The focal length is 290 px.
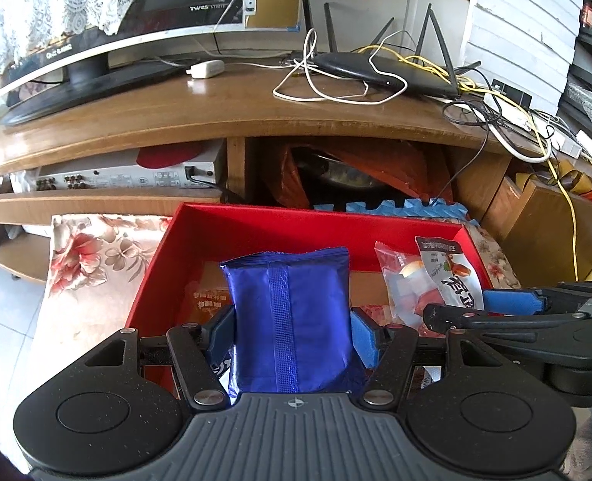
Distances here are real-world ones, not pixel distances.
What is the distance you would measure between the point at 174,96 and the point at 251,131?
15.7cm

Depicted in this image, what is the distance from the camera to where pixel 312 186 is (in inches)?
16.44

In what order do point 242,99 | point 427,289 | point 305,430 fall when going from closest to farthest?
point 305,430
point 427,289
point 242,99

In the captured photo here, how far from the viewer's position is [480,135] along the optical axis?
0.983 feet

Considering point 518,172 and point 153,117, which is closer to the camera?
point 153,117

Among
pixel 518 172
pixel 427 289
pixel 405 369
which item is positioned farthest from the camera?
pixel 518 172

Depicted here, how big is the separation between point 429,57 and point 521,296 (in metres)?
0.538

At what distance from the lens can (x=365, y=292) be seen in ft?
0.921

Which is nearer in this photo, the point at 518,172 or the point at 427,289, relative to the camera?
the point at 427,289

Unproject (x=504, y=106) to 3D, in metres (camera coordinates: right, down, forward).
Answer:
(0.439, -0.285, 0.435)

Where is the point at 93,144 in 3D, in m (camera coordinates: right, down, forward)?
(-0.212, -0.102, 0.234)

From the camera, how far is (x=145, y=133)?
24.2 centimetres

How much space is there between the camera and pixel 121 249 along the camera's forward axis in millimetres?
296

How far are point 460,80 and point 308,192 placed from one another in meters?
0.375

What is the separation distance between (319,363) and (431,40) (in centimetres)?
61.4

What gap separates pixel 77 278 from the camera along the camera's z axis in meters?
0.257

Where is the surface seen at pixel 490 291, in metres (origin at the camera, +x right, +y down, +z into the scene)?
(0.147, 0.038, 0.179)

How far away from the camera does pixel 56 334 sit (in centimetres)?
20.4

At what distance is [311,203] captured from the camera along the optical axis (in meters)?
0.397

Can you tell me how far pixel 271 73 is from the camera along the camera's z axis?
0.411 metres

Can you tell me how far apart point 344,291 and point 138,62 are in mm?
655

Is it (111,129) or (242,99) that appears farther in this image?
(242,99)
